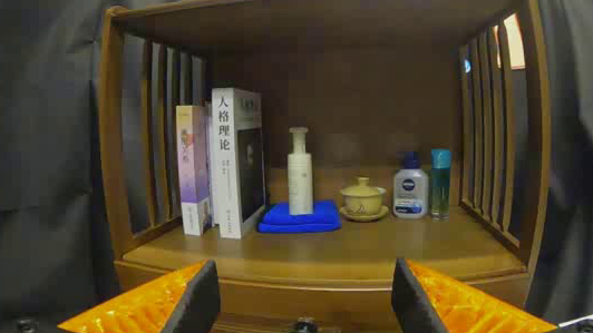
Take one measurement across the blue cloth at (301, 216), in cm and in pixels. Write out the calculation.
Physical size ≈ 13.0 cm
Endpoints: (260, 220), (338, 214)
Size in pixels = sqrt((338 - 260)^2 + (220 - 214)^2) = 78 px
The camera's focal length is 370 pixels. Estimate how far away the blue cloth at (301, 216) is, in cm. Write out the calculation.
Depth = focal length * physical size / size in pixels = 370 * 13.0 / 78 = 61.7 cm
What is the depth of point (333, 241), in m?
0.528
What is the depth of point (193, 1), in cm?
42.1
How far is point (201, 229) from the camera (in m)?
0.551
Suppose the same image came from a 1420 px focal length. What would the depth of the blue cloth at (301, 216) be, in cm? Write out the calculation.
Depth = focal length * physical size / size in pixels = 1420 * 13.0 / 78 = 236.7 cm
